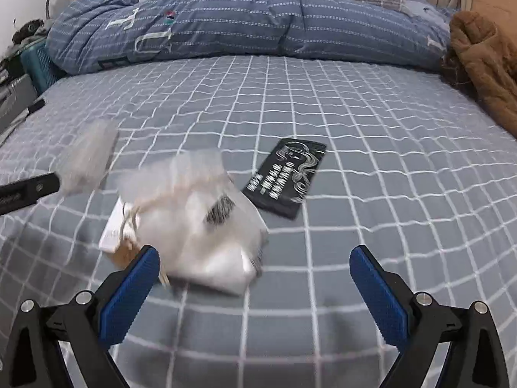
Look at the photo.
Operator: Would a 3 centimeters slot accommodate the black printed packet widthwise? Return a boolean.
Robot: false
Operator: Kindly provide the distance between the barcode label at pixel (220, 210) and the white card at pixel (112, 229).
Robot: roughly 9.6 centimeters
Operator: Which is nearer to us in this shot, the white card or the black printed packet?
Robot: the white card
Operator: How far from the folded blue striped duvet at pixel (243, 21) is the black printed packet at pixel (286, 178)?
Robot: roughly 55.5 centimeters
